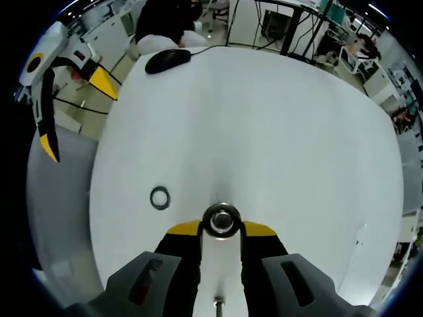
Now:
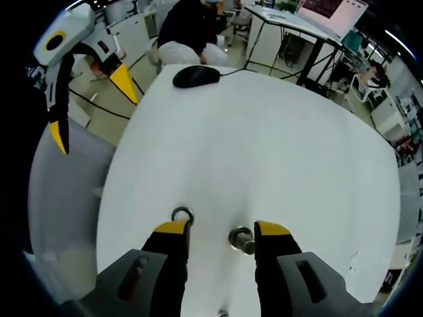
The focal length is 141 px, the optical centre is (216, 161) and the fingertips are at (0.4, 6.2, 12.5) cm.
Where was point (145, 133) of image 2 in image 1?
[123, 123]
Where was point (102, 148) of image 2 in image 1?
[86, 145]
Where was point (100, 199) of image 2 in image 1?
[89, 195]
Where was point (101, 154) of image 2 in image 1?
[85, 151]
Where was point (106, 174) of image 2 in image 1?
[92, 169]
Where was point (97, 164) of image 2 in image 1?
[82, 160]
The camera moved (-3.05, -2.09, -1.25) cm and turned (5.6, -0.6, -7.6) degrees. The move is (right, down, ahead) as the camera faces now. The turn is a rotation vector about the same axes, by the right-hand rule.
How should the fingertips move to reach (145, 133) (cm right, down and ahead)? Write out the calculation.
In image 1: (123, 123)
Lens distortion: too large to triangulate
Estimated depth ≈ 24.2 cm
Right of the camera ≈ -13.7 cm
Down from the camera ≈ -5.3 cm
From the fingertips = (right, down, depth) - fingertips = (-13.7, -5.3, 24.2) - (0.4, 6.2, 12.5) = (-14.1, -11.5, 11.7) cm
Between the fingers? no
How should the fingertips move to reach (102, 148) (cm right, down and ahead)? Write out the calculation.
In image 1: (86, 145)
Lens distortion: too large to triangulate
Estimated depth ≈ 21.1 cm
Right of the camera ≈ -22.8 cm
Down from the camera ≈ -2.5 cm
From the fingertips = (right, down, depth) - fingertips = (-22.8, -2.5, 21.1) - (0.4, 6.2, 12.5) = (-23.2, -8.7, 8.6) cm
Between the fingers? no
